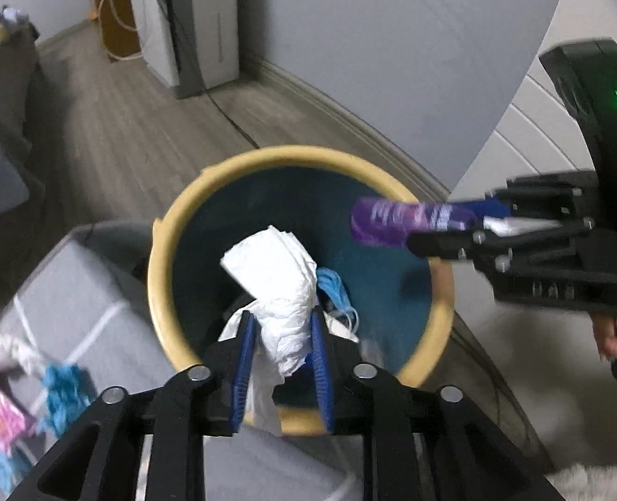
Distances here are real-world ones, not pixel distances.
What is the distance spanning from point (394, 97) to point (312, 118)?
272mm

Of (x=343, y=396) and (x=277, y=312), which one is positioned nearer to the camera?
(x=343, y=396)

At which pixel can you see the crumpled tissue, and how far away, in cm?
(280, 285), 13.1 cm

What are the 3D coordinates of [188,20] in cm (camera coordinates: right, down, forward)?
(-30.6, -62.2, 53.3)

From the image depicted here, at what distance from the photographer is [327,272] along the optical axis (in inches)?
16.21

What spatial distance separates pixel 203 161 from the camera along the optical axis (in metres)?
0.613

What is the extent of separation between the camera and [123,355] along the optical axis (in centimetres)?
19.2

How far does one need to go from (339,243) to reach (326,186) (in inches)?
3.95

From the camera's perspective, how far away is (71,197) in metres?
0.521

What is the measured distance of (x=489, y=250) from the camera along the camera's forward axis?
115 mm

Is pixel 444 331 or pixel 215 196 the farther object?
pixel 215 196

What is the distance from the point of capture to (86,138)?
62.3 centimetres

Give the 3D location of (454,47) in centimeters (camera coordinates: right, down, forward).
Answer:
(26.0, -34.3, 35.2)

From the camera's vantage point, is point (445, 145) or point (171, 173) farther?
point (171, 173)

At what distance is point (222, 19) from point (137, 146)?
0.447 meters

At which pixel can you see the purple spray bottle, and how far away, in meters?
(406, 220), 0.168 meters

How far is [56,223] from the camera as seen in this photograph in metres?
0.482

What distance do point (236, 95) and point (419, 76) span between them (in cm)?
55.0

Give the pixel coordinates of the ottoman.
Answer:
[110,351]

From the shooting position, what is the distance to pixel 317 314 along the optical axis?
11.9cm
